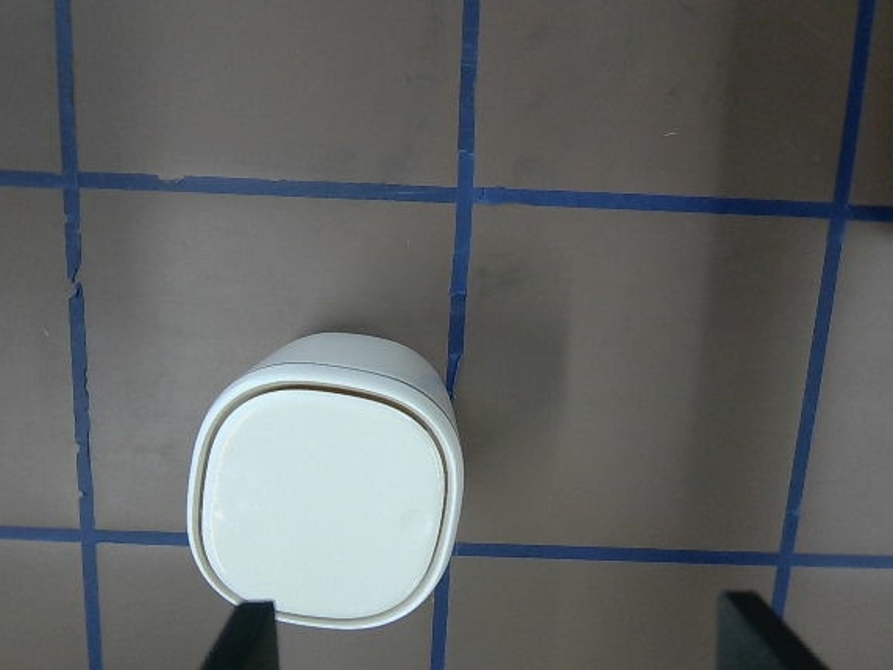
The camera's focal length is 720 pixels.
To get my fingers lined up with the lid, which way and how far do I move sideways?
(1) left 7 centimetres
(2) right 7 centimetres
1
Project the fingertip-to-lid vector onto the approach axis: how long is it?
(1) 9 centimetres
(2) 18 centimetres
2
